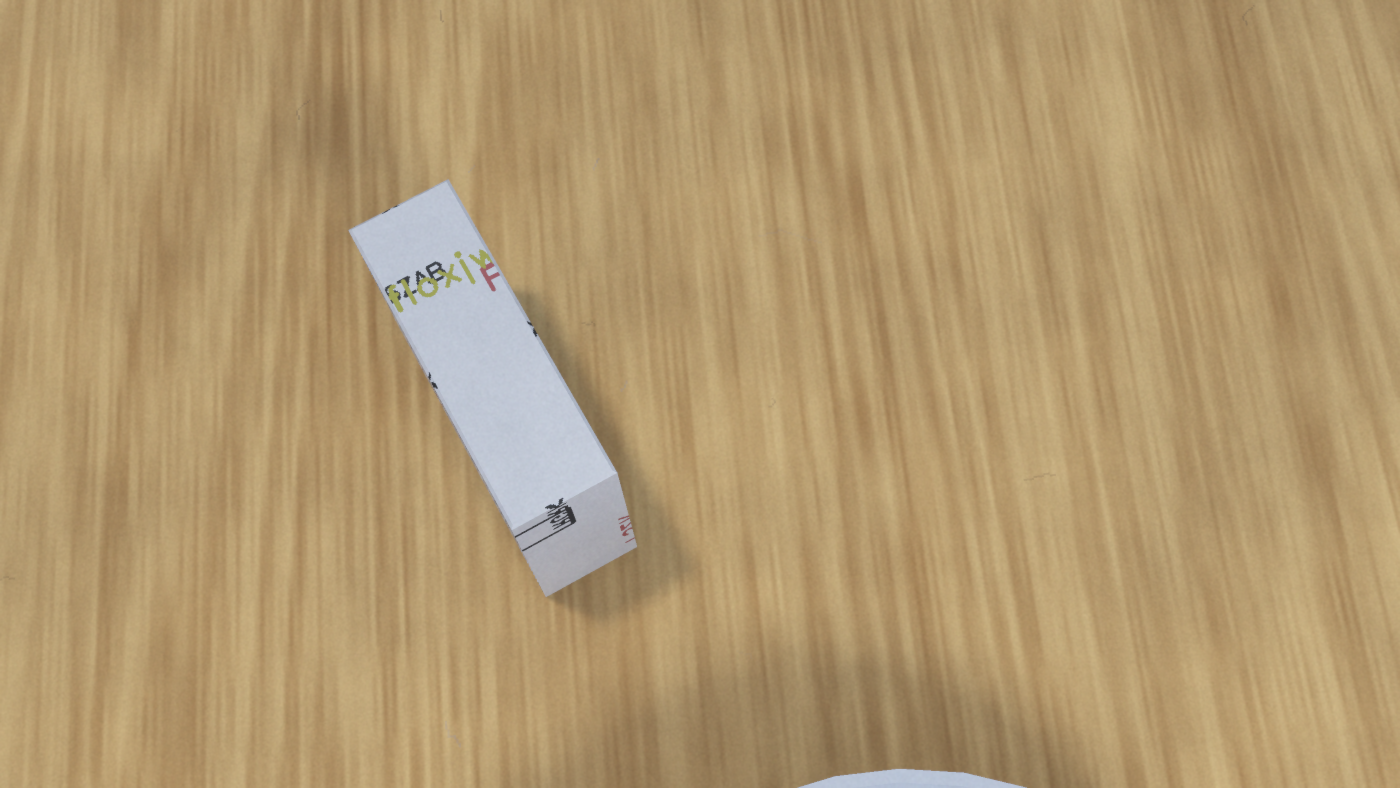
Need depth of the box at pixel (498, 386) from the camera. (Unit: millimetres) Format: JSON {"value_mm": 404}
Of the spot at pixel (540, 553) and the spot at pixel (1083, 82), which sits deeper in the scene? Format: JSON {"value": "spot at pixel (1083, 82)"}
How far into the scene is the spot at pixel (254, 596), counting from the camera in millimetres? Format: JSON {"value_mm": 458}
